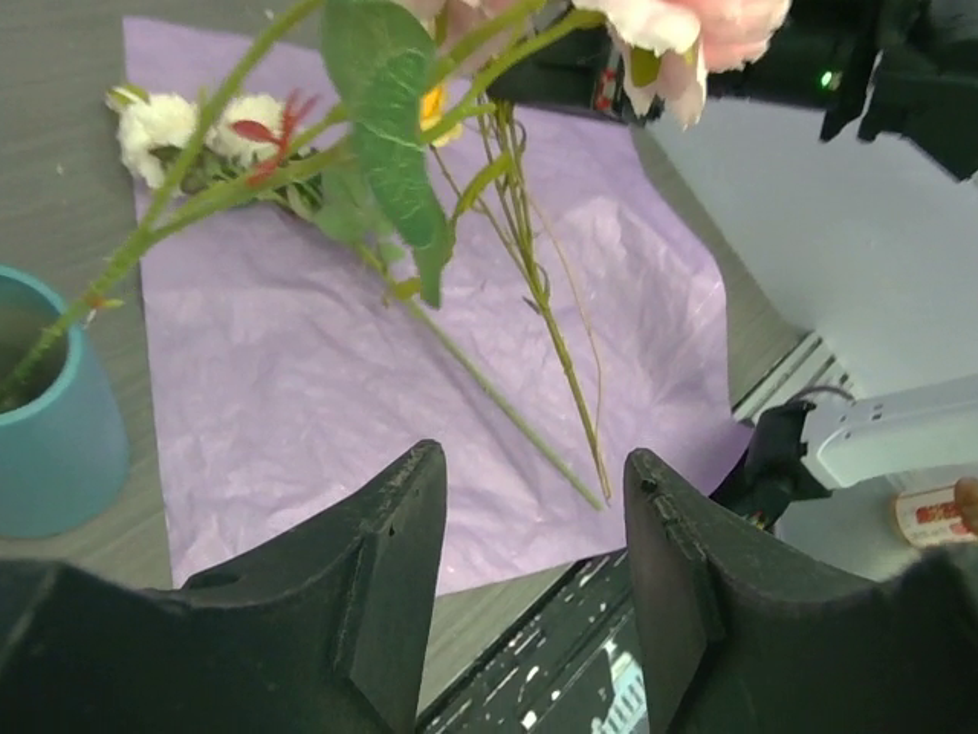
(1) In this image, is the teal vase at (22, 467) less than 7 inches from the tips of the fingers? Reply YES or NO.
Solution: NO
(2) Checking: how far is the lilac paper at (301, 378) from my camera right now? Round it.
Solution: 21 inches
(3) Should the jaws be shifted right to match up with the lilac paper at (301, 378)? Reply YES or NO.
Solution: NO
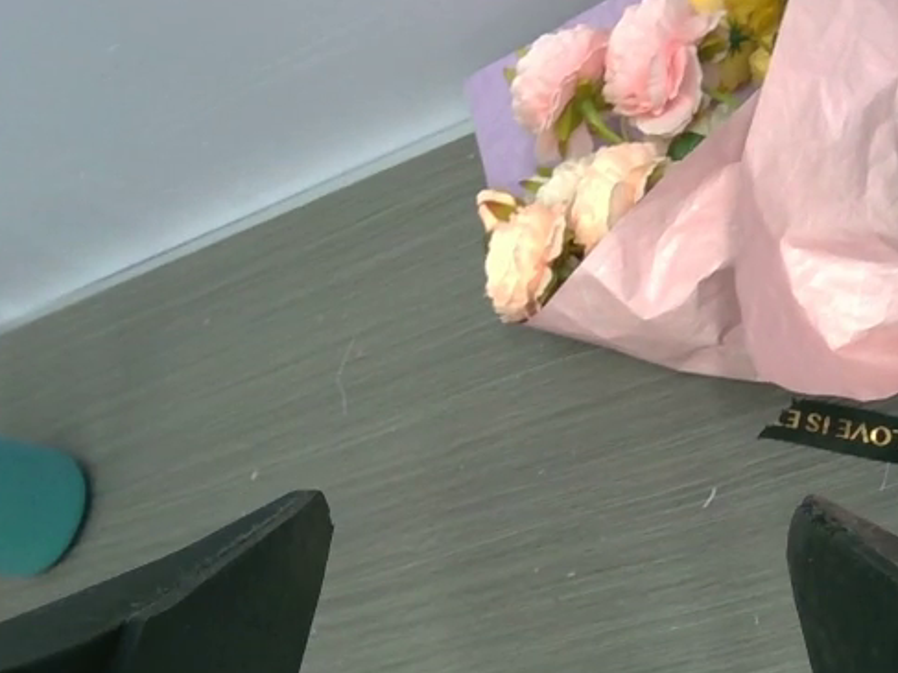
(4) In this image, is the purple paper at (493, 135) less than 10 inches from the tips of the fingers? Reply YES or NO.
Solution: NO
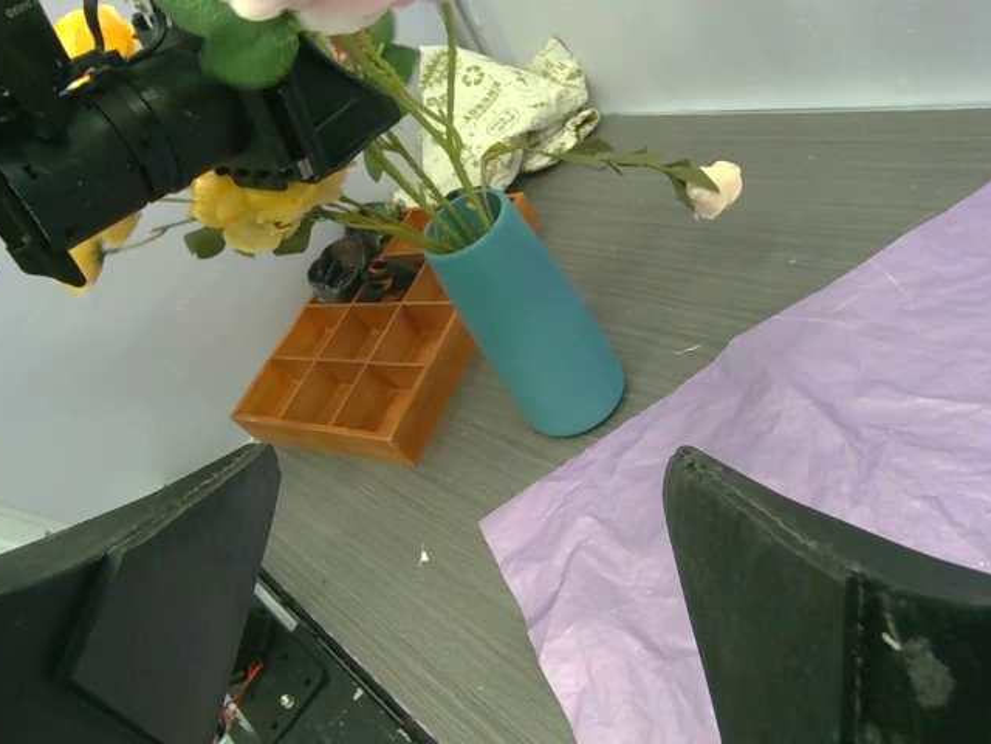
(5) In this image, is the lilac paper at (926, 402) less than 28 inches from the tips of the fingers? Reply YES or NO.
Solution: YES
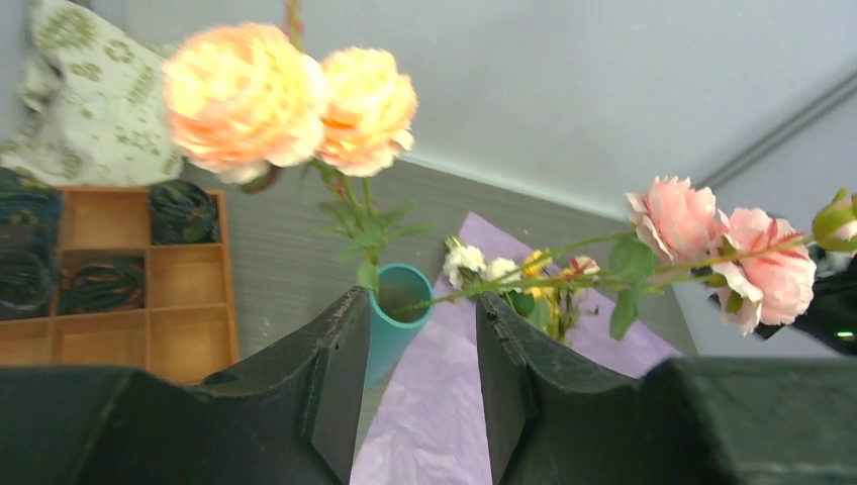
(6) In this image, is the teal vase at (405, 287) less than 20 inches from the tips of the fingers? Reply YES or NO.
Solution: YES
